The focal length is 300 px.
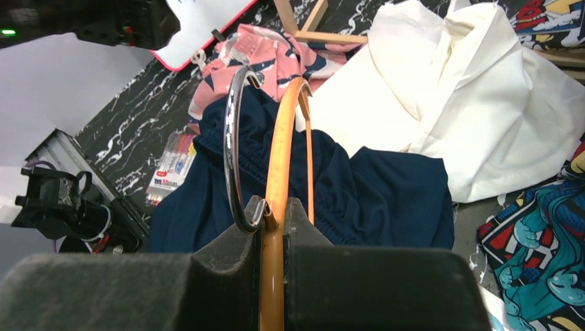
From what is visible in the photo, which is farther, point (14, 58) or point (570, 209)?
point (14, 58)

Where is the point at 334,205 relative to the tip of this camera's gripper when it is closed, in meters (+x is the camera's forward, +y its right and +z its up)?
(0.178, 0.053, -0.022)

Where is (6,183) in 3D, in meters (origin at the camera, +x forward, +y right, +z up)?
(0.389, -0.376, -0.020)

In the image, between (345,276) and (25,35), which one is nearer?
(345,276)

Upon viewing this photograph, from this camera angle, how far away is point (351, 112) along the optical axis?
40.5cm

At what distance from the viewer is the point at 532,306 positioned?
0.939 ft

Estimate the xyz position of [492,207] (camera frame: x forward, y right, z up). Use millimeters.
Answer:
(366, 247, -48)

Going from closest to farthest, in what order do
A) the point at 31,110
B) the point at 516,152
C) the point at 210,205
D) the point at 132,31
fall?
1. the point at 132,31
2. the point at 516,152
3. the point at 210,205
4. the point at 31,110

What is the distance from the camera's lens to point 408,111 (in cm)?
38.2

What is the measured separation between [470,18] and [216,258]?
381 mm

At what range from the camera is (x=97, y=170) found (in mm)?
600

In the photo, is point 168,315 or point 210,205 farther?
point 210,205

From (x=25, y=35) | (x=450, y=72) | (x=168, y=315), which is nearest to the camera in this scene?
(x=168, y=315)

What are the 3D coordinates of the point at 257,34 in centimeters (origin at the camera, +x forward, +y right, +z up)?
(52.7, -6.2, 23.8)

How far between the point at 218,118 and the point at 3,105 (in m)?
0.524

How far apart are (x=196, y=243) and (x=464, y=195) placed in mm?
363

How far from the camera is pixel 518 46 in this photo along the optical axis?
335 millimetres

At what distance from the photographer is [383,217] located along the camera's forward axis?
0.302m

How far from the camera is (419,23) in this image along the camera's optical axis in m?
0.477

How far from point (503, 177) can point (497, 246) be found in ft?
0.279

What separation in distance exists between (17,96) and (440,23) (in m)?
0.816

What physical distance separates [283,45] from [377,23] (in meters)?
0.159

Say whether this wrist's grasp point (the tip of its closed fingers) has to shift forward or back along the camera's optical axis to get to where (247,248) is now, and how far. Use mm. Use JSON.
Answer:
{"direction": "back", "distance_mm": 68}

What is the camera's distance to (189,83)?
635 mm

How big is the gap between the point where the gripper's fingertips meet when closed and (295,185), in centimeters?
19.8

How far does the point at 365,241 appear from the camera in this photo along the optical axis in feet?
0.977

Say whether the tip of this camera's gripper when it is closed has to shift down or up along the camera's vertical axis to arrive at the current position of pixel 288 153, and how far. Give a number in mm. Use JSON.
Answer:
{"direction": "up", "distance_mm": 26}
